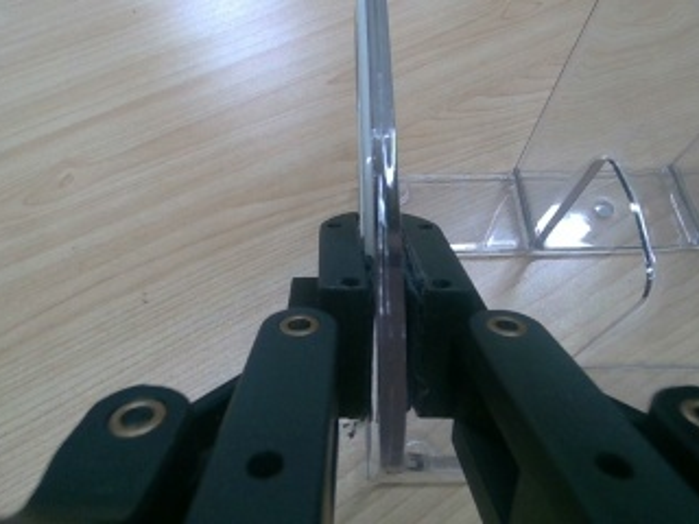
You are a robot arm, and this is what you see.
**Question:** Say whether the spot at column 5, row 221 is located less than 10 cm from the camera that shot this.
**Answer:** no

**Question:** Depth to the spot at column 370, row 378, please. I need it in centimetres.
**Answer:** Somewhere near 8.8 cm.

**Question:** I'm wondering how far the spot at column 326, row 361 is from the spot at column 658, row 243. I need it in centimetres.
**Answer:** 21.6 cm or so.

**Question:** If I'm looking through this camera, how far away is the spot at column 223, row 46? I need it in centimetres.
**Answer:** I'd estimate 29.8 cm.

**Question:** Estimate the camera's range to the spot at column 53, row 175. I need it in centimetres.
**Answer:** 25.2 cm or so.

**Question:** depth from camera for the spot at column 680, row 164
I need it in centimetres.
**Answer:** Depth: 24.4 cm.

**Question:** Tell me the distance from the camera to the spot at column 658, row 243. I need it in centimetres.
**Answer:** Approximately 22.4 cm.

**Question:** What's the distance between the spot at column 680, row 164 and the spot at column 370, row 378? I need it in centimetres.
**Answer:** Looks like 23.9 cm.

